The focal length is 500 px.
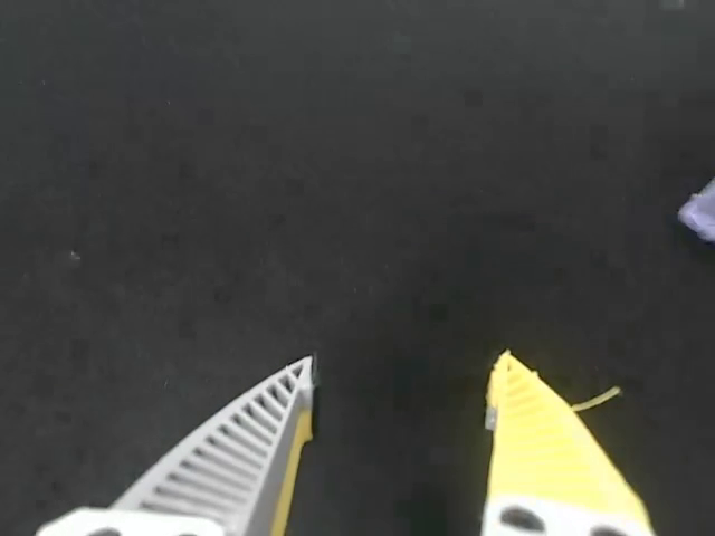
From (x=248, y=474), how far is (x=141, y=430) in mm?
121

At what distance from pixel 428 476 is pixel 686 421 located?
103 mm

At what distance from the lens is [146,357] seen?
208 millimetres

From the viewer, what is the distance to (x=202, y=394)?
19.9 centimetres

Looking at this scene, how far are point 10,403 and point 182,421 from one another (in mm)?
68

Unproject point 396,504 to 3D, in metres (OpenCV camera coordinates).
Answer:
(0.014, 0.082, 0.177)

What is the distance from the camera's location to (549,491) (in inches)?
3.21

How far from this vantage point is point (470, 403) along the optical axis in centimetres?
19.8

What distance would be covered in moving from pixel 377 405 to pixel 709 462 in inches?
4.87

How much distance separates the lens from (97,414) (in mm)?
193

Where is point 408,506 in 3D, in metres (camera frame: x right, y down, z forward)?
(0.018, 0.083, 0.177)

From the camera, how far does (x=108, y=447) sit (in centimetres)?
18.7

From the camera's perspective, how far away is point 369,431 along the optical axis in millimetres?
191

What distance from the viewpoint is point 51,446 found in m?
0.186
